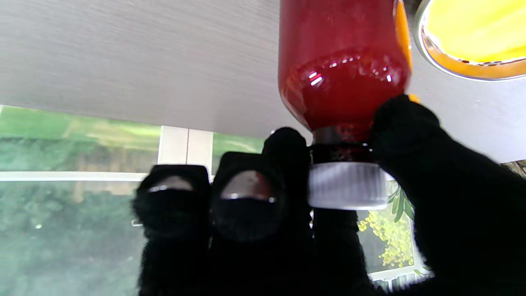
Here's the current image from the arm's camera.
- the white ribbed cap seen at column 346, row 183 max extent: 2.7 cm
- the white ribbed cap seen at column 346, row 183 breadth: 1.7 cm
